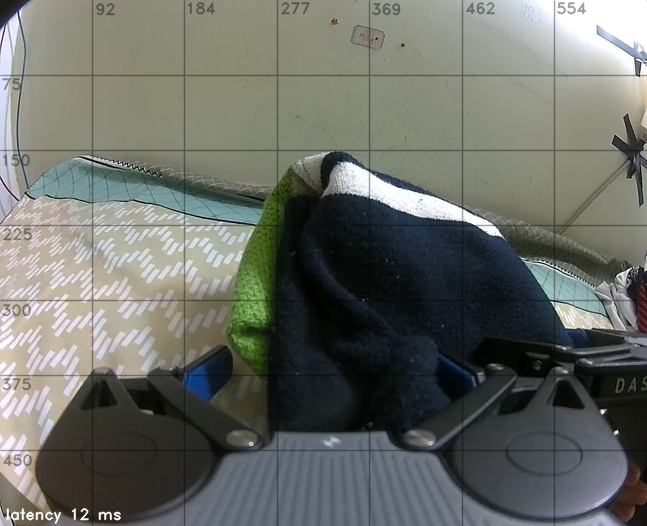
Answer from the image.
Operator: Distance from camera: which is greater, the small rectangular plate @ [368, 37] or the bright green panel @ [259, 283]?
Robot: the small rectangular plate
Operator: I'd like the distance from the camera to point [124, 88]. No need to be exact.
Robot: around 10 in
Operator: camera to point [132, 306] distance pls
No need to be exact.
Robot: around 7 in
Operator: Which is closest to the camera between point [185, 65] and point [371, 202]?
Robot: point [371, 202]
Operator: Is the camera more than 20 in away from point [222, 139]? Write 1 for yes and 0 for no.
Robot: 0
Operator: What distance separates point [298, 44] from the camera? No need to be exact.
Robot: around 10 in
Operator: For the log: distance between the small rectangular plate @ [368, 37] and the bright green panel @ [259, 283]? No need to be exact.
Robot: around 12 in
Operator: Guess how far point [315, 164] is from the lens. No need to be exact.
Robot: around 5 in
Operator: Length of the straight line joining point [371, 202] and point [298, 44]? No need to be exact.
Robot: around 10 in
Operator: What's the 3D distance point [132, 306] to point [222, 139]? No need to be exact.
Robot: around 9 in
